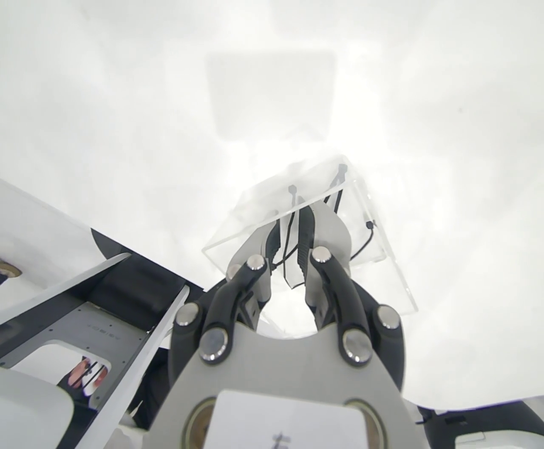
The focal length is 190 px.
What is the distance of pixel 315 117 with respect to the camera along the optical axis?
10.7 centimetres

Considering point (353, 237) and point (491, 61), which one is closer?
point (491, 61)

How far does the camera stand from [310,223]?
0.338 ft

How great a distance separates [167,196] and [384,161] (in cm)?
15.7

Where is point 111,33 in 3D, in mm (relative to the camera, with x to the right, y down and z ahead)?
(-94, -93, 100)

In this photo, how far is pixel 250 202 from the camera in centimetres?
14.0

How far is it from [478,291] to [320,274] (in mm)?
160

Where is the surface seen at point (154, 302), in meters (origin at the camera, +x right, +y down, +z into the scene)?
(-0.377, 0.261, 0.534)

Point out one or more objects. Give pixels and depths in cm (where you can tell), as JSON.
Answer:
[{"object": "table", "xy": [126, 106], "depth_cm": 11.7}, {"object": "clear box", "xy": [385, 257]}]

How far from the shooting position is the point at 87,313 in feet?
1.523

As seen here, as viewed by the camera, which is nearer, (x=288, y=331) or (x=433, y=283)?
(x=433, y=283)

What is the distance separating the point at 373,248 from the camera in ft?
0.479

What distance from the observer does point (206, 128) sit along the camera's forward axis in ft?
0.386

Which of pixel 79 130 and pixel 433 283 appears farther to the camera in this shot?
pixel 433 283

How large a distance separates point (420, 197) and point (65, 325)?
2.253ft

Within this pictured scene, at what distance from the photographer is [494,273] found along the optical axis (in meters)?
0.142

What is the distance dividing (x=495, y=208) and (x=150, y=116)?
222mm

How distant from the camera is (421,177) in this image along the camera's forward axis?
0.376 ft
